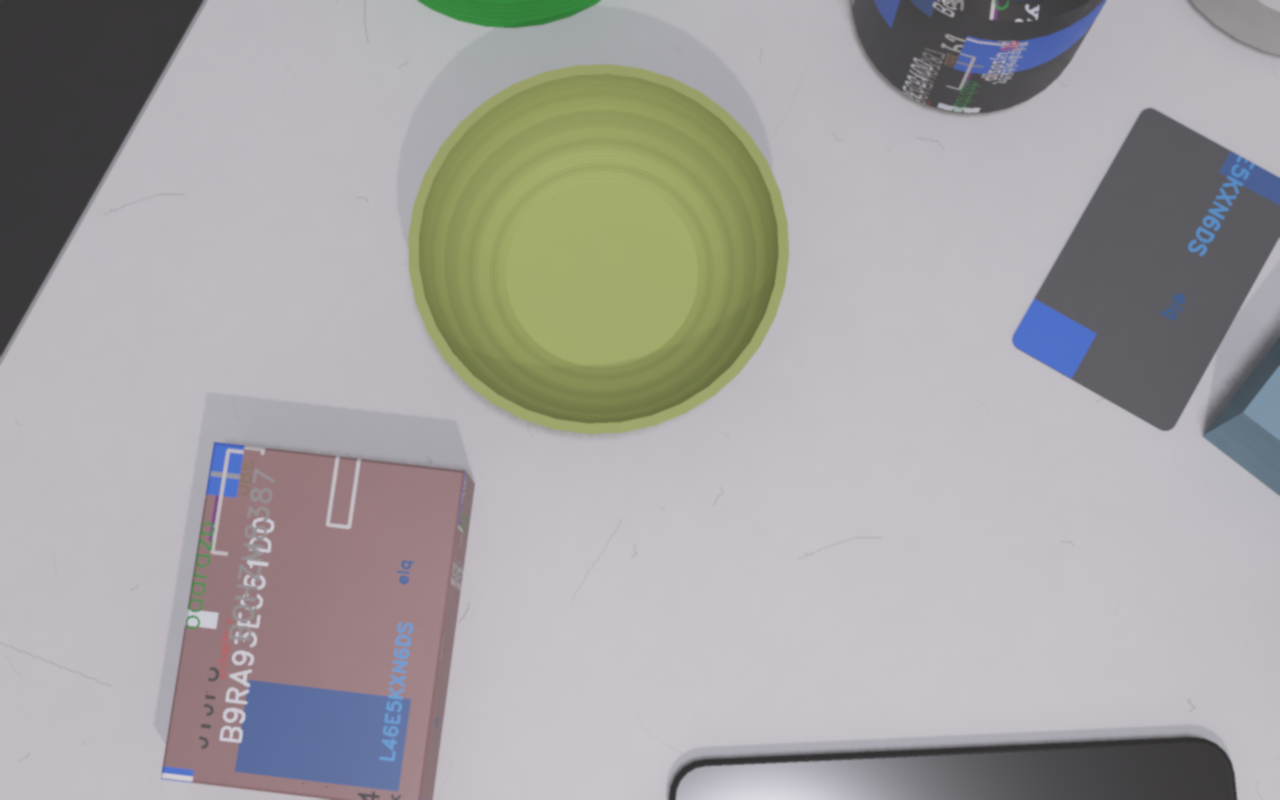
what is distance of the bowl seen at (x=598, y=249) to the camera
Tell me briefly. Roughly 57.2 cm.
Depth estimate for point (x=587, y=240), please. Tell me briefly. I'd estimate 57.3 cm.
Tell me how far it is between the bowl seen at (x=598, y=249) and the box seen at (x=319, y=626). Tell me briefly. That's roughly 13.8 cm.
